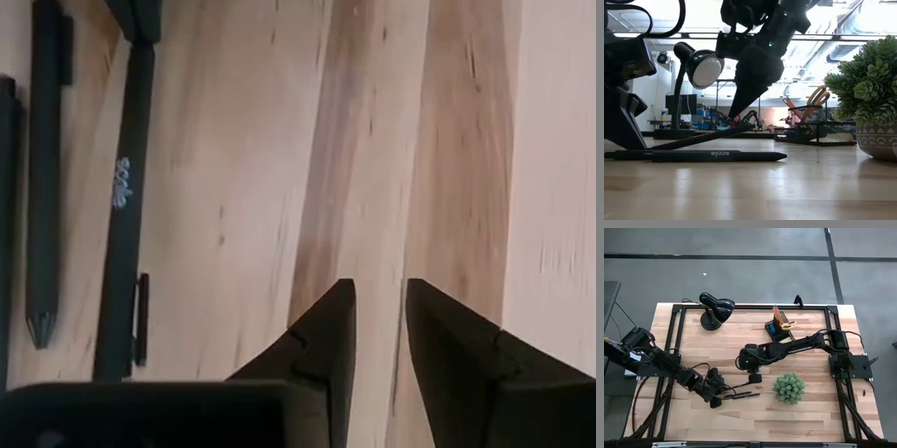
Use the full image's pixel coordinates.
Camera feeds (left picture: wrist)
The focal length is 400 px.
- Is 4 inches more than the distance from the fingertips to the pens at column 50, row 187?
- No
